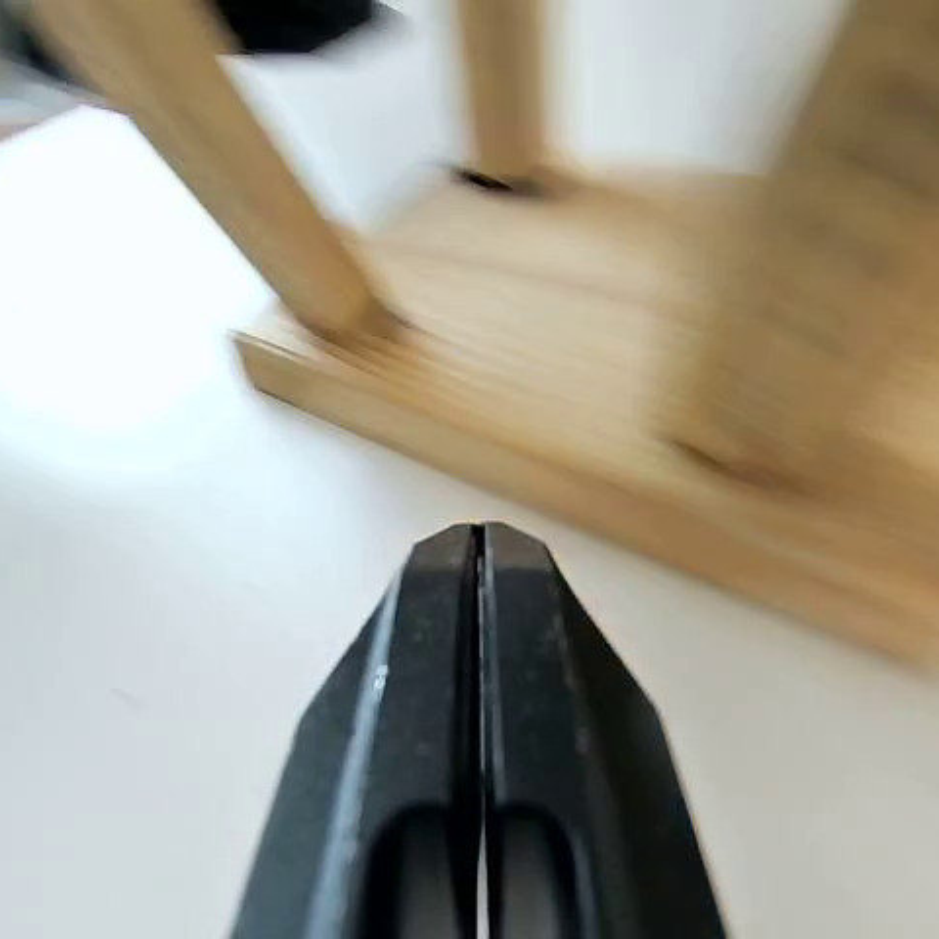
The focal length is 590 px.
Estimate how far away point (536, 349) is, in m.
0.17
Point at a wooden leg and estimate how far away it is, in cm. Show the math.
Position in the image: (501, 30)
Edge pixels: (468, 94), (543, 92)
Apparent span = sqrt((543 - 468)^2 + (94 - 92)^2) = 75 px
True span ≈ 2.7 cm
Distance = focal length * true span / apparent span = 590 * 2.7 / 75 = 21.2 cm
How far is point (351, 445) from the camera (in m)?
0.19
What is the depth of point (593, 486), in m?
0.14
